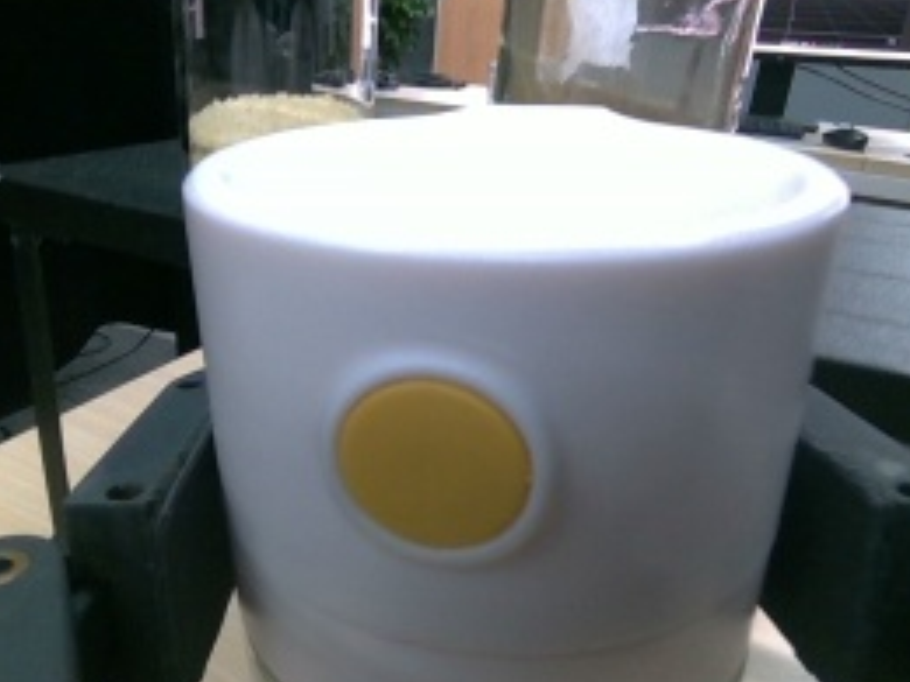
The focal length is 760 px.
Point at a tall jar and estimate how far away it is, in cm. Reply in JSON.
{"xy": [278, 5], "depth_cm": 20.0}
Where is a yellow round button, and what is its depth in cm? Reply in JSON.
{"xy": [435, 452], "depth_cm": 5.8}
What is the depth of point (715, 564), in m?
0.067
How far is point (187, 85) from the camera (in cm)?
21.8
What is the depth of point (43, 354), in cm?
28.8
